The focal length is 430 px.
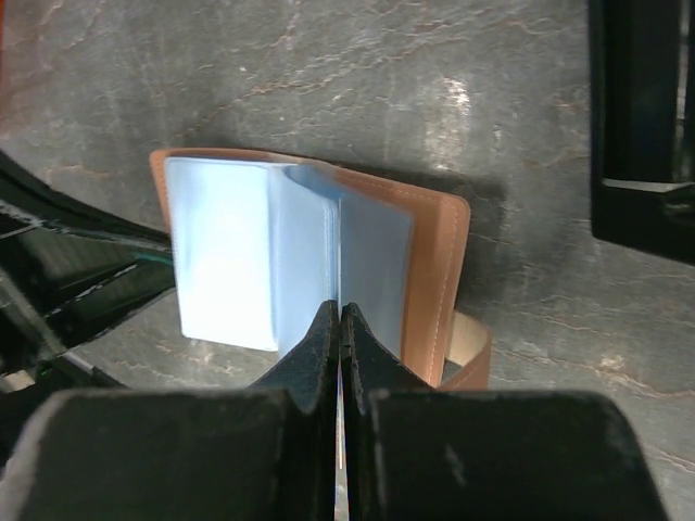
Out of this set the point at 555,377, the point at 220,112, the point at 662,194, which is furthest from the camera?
the point at 220,112

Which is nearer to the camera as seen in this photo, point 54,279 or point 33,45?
point 54,279

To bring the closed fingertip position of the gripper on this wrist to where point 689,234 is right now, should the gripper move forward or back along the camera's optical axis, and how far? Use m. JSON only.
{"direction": "back", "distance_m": 0.065}

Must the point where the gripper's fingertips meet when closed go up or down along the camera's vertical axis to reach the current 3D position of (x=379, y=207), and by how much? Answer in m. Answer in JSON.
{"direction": "up", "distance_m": 0.038}

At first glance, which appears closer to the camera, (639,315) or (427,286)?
(639,315)

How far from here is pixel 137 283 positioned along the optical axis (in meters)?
0.213

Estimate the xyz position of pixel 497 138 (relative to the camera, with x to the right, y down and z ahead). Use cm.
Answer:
(5.2, -4.2, 14.5)

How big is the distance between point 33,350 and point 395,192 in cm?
17.3

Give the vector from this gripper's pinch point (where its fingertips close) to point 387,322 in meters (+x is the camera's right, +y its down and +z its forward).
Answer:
(0.019, 0.007, 0.026)

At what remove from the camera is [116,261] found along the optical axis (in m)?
0.203

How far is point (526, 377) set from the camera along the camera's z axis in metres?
0.168

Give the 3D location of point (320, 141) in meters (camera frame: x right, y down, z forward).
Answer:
(-0.011, -0.051, 0.181)

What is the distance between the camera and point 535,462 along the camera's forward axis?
3.1 centimetres

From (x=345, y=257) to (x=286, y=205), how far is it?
0.047 m

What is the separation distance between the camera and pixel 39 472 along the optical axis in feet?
0.101

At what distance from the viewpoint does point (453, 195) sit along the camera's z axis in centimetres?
15.8

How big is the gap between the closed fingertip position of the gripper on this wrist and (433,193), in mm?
57

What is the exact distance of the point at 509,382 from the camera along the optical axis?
17.3cm

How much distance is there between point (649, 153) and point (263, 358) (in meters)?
0.210

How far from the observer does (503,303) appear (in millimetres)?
163

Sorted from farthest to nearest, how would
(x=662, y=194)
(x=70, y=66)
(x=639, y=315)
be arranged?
1. (x=70, y=66)
2. (x=639, y=315)
3. (x=662, y=194)

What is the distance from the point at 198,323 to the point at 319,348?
0.143 metres

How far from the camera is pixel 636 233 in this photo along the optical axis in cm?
9.7

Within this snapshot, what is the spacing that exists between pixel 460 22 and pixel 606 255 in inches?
3.58

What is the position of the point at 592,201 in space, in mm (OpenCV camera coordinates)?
(64, -16, 109)

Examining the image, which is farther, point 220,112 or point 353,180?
point 220,112

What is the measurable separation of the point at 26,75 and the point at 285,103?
21.4 centimetres
